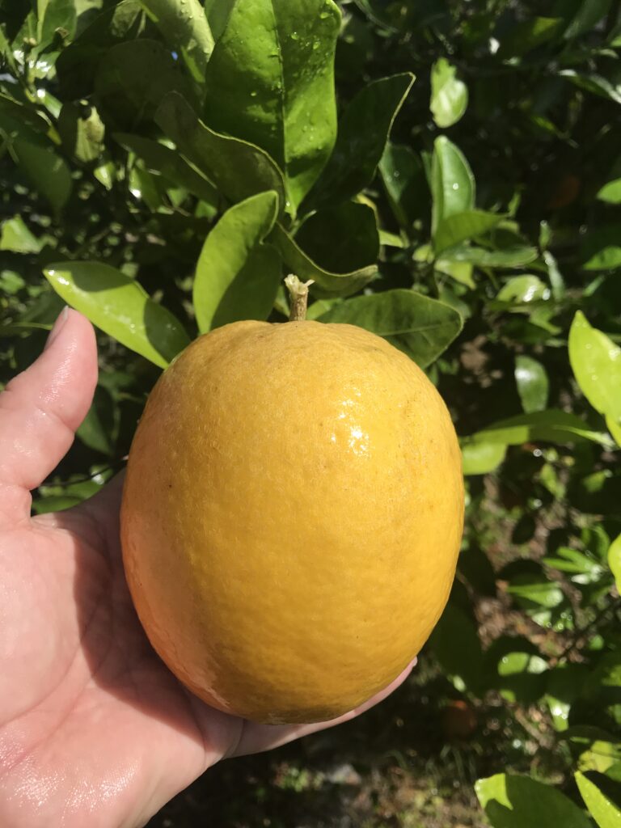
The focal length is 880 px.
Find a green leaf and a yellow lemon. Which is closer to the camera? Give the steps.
Green leaf: at (119, 308), depth ≈ 28.9 cm
Yellow lemon: at (290, 517), depth ≈ 23.7 cm
Comparison: 23.7 < 28.9
Closer: yellow lemon
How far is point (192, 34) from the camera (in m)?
0.257
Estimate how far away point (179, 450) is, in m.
0.250
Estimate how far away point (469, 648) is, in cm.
37.6
